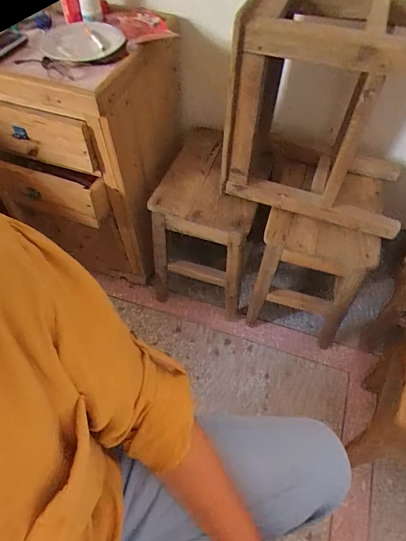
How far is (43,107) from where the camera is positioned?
630mm

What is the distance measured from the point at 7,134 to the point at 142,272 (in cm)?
42.1

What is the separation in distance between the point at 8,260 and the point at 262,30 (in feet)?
1.57

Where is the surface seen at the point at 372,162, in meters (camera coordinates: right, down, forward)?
(0.374, -0.238, 0.805)

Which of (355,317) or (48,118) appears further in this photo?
(355,317)

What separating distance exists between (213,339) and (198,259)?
240 millimetres

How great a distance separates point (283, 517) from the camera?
415mm

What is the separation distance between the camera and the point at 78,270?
26.2 cm

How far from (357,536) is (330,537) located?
0.05 m

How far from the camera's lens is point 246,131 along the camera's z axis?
0.61 m

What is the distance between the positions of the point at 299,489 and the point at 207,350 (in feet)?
1.72

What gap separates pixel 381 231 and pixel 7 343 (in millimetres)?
660

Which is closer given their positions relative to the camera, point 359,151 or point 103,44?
point 103,44

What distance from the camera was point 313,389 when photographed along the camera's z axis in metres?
0.88

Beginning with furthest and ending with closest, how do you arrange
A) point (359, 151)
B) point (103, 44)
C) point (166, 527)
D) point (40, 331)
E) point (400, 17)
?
point (359, 151), point (103, 44), point (400, 17), point (166, 527), point (40, 331)

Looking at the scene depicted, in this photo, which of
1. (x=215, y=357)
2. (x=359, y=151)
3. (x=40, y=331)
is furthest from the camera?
(x=215, y=357)

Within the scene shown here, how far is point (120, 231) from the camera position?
2.774 feet

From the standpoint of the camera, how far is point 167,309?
1002 mm

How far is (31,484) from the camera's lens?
8.77 inches

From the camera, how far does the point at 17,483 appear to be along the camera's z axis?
214 millimetres

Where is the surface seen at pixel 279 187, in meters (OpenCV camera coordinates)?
(0.148, -0.160, 0.707)

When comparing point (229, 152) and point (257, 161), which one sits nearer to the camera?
point (229, 152)

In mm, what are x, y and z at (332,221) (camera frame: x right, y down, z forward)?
(248, -94, 699)
